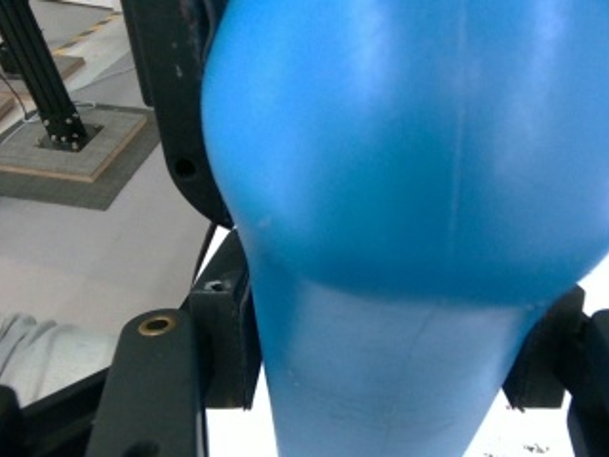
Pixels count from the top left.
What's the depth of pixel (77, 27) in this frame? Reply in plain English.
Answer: Seen from the camera, pixel (77, 27) lies at a depth of 2.383 m.
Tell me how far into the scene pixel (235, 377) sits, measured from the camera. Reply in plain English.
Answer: Pixel (235, 377) lies at roughly 0.076 m from the camera.
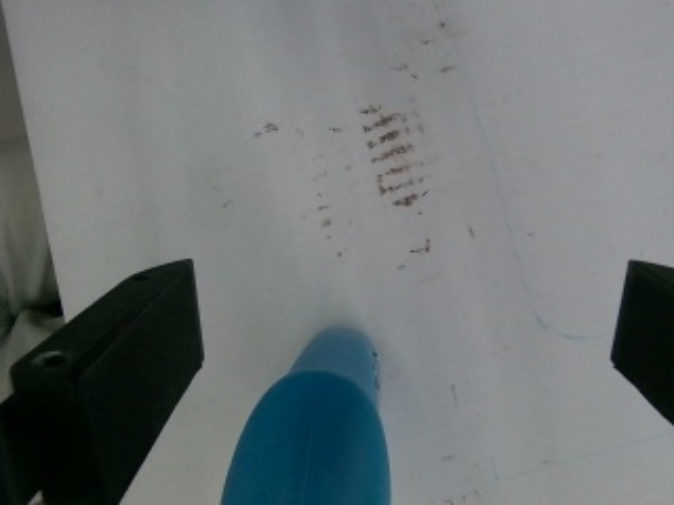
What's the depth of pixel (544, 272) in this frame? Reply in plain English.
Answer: Seen from the camera, pixel (544, 272) lies at a depth of 0.293 m.
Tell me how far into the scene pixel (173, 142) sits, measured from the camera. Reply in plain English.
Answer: Pixel (173, 142) lies at roughly 0.315 m from the camera.
